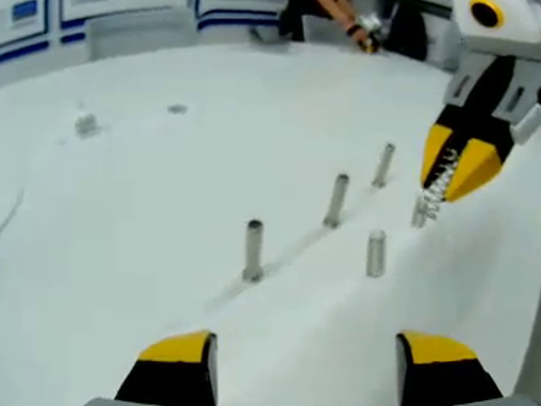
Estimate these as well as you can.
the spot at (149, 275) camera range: 0.24 meters.
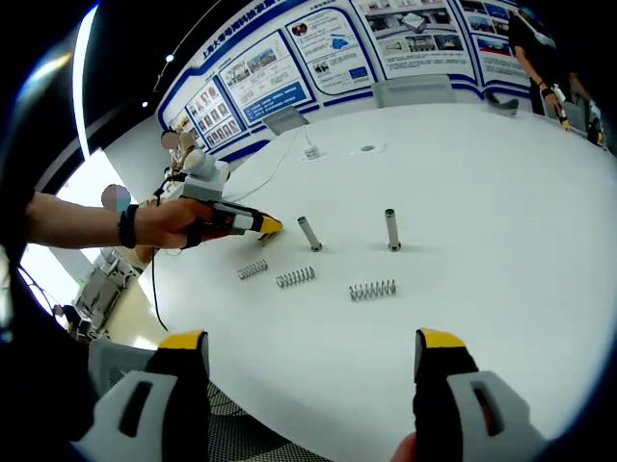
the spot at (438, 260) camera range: 0.20 meters.
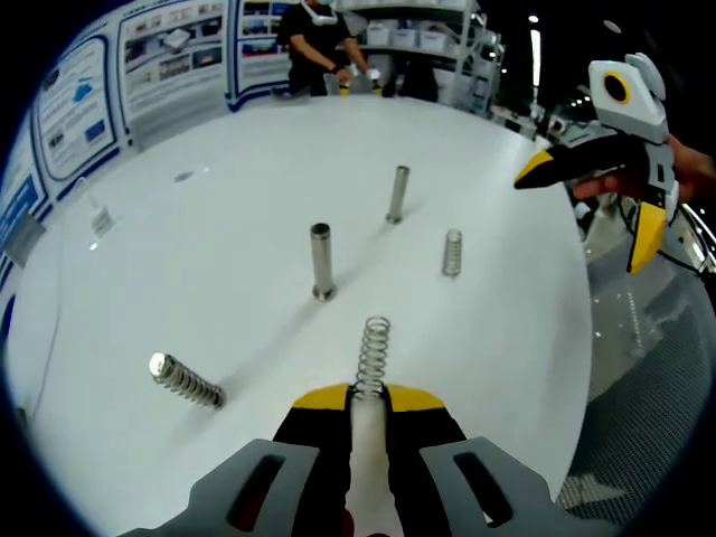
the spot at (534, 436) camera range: 0.10 meters.
